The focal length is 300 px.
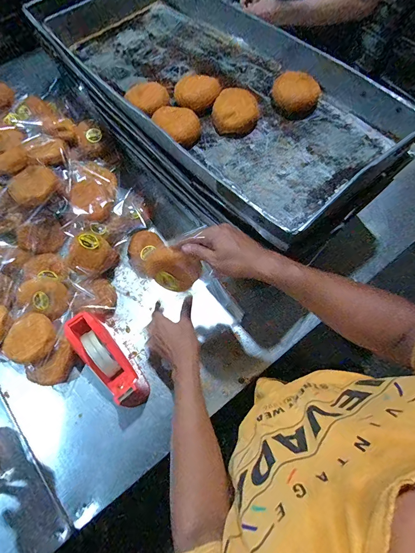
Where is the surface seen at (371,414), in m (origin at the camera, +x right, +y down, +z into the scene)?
(0.157, 0.132, 0.291)

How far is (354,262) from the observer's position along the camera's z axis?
784 mm

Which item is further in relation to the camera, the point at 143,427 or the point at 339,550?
the point at 143,427

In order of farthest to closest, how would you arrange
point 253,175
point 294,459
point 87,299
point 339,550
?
point 87,299 → point 253,175 → point 294,459 → point 339,550

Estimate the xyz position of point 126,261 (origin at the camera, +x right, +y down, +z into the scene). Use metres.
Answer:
(-0.197, -0.037, 0.741)

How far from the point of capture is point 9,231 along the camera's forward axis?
680 millimetres

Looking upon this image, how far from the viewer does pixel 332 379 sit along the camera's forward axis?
0.476m

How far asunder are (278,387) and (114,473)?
0.370 m

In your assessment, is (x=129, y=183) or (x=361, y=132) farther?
(x=129, y=183)

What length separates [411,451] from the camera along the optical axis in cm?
22.2

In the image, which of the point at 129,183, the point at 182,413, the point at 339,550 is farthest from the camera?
the point at 129,183

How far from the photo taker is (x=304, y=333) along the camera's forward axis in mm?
679

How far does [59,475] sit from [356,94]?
97.6cm

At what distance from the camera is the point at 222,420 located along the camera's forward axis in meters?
0.717

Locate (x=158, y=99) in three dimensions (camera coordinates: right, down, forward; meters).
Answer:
(-0.103, -0.375, 0.642)

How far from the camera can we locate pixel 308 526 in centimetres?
21.2

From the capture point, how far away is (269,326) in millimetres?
700

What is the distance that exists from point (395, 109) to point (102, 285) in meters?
0.696

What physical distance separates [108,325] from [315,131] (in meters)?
0.609

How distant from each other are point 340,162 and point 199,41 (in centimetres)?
52.9

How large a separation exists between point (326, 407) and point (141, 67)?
850 millimetres

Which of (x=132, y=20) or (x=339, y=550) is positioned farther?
(x=132, y=20)

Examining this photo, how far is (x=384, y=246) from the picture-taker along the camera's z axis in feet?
2.567
